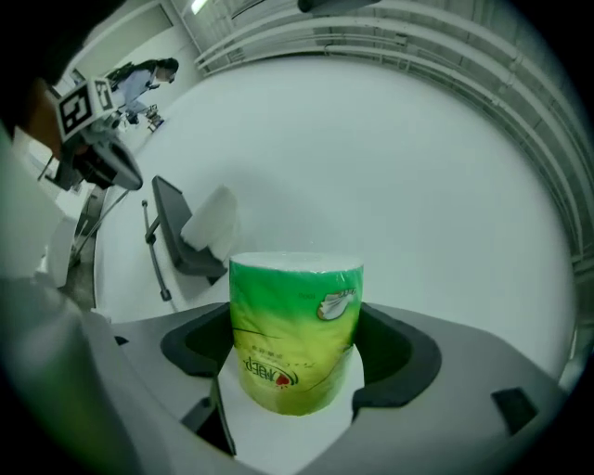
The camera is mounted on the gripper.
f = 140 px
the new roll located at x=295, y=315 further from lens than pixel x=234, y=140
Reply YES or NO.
NO
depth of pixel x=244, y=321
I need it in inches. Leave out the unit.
2.3
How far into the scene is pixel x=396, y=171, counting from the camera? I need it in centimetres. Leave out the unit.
23.7
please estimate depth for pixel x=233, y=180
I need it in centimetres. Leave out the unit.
30.6
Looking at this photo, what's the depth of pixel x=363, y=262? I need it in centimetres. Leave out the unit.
20.1
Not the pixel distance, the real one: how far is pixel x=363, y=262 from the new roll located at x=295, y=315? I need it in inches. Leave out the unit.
7.1
